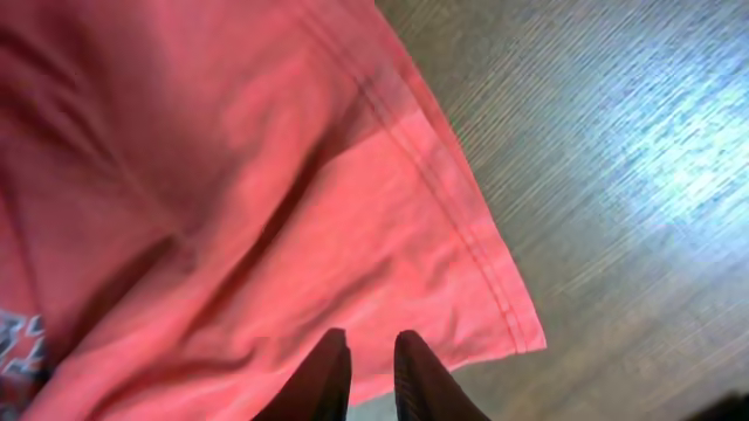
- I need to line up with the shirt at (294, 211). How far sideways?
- Left by 41 millimetres
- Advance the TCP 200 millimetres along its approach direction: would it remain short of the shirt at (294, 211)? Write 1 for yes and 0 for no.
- 0
